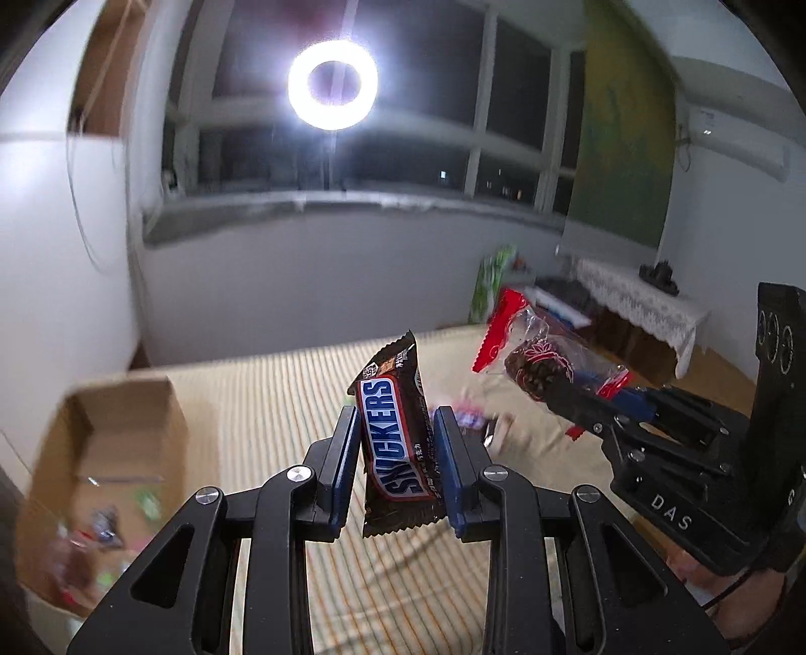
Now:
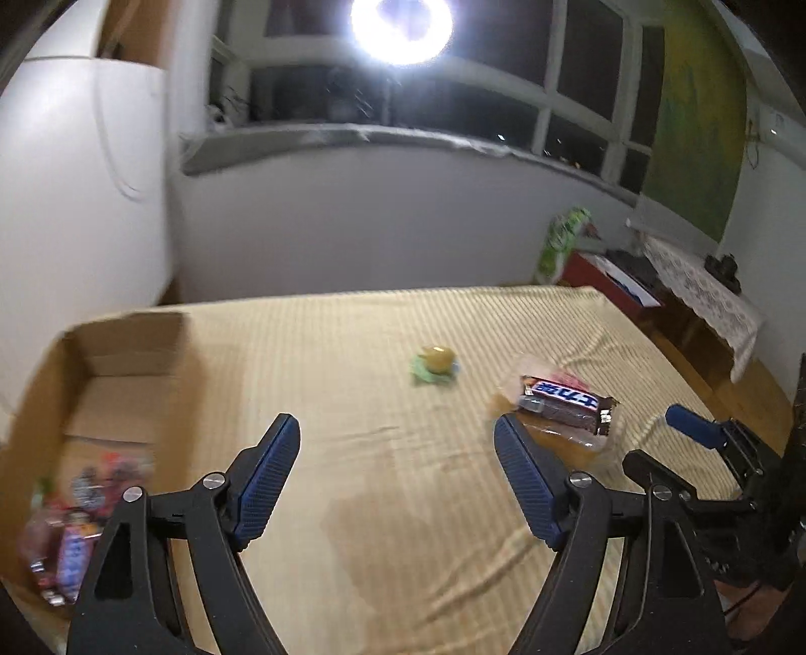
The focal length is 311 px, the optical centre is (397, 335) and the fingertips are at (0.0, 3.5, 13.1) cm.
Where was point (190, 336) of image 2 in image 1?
[174, 395]
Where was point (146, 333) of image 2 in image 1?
[135, 393]
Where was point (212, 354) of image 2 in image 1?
[189, 410]
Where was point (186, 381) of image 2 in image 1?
[175, 432]
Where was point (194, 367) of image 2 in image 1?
[179, 421]
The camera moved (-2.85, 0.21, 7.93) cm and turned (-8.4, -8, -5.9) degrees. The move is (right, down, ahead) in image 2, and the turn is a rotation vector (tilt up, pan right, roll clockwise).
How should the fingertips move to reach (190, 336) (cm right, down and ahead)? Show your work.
Same point in image 1: (174, 395)
Lens distortion: too large to triangulate
Estimated depth ≈ 18.9 cm
Right of the camera ≈ -15.0 cm
Down from the camera ≈ 0.1 cm
From the fingertips = (right, down, depth) − fingertips = (-15.0, 0.1, 18.9) − (0.0, 3.5, 13.1) = (-15.0, -3.4, 5.8) cm
Between the fingers? no
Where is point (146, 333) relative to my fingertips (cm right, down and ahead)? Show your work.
Same point in image 1: (135, 393)
Lens distortion: too large to triangulate
Estimated depth ≈ 20.1 cm
Right of the camera ≈ -21.3 cm
Down from the camera ≈ -0.2 cm
From the fingertips = (right, down, depth) − fingertips = (-21.3, -0.2, 20.1) − (0.0, 3.5, 13.1) = (-21.3, -3.7, 7.0) cm
Between the fingers? no
